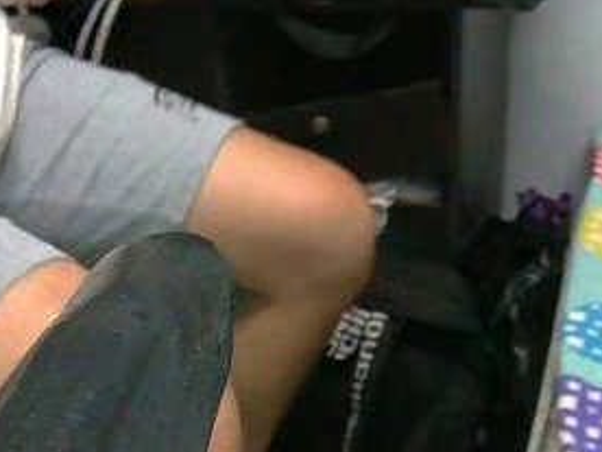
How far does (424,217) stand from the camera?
109.6 cm

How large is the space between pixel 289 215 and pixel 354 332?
356 mm

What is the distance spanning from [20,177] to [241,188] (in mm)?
175

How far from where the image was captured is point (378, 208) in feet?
3.649

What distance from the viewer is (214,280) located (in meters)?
0.099

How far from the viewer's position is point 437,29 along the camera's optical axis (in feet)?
3.189

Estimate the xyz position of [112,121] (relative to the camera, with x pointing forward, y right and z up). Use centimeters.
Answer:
(77.1, -15.4, 8.7)

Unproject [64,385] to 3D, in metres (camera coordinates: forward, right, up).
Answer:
(0.070, -0.018, -0.012)

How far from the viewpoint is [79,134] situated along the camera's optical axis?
0.763 meters

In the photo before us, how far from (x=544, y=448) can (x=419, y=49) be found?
1.587 ft

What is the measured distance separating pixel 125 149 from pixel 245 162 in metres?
0.098

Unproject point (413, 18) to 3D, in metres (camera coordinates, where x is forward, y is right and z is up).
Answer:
(0.973, 0.124, 0.227)

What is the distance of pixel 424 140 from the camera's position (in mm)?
1043

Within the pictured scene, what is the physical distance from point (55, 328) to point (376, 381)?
3.338ft

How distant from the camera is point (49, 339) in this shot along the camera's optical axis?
0.256 feet

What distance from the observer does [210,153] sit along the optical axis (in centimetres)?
77.3

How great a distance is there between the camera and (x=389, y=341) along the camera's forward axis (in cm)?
107.1
